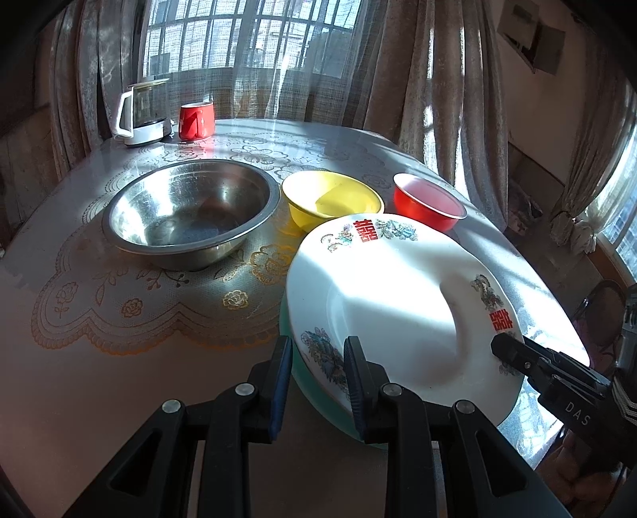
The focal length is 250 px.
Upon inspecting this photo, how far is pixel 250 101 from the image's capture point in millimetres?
793

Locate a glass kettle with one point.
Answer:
(139, 114)

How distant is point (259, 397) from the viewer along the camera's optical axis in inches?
2.99

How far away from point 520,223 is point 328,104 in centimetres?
171.4

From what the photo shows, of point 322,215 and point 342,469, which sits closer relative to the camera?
point 342,469

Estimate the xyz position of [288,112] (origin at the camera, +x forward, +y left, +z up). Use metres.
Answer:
(0.878, 0.120, 0.721)

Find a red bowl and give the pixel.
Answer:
[428, 201]

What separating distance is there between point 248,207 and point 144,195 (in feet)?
0.405

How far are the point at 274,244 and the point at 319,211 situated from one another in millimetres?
90

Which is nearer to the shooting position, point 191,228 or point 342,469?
point 342,469

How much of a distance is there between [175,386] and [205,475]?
11.6 centimetres

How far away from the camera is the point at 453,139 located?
0.774 m

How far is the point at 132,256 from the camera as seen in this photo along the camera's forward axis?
0.197 m

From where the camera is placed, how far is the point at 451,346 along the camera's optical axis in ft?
0.558

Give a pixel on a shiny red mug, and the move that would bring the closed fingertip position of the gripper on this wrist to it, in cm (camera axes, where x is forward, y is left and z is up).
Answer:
[195, 121], offset (27.4, 26.3, 37.8)

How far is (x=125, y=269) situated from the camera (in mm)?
184

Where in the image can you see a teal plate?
(314, 390)

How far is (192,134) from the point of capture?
0.425 m

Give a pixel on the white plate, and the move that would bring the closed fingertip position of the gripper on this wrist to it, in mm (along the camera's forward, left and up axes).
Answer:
[397,303], offset (59, -66, 15)

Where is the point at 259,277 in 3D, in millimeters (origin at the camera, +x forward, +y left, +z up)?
(211, 50, 1)

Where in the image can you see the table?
(100,378)

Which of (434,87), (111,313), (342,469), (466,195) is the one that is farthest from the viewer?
(466,195)

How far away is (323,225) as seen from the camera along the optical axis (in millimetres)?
187
